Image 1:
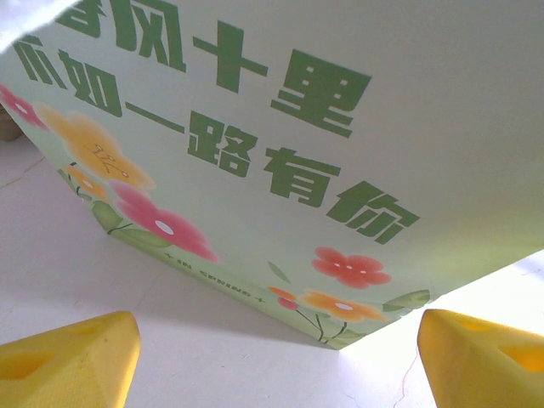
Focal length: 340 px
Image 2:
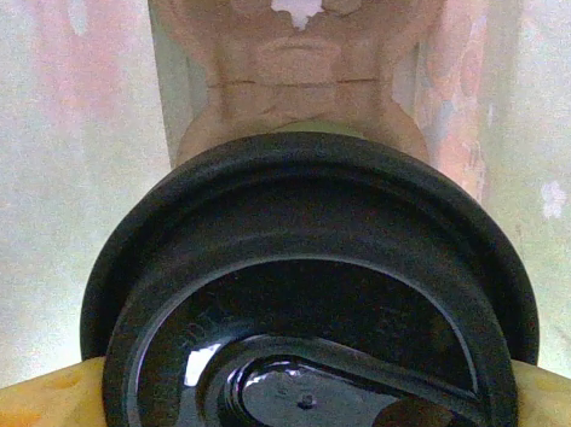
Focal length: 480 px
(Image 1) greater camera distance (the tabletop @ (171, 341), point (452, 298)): Point (452, 298)
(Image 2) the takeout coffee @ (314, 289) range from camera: 8 cm
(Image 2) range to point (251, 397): 9 cm
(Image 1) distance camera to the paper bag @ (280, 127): 8 cm
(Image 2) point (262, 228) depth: 8 cm
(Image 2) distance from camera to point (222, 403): 9 cm
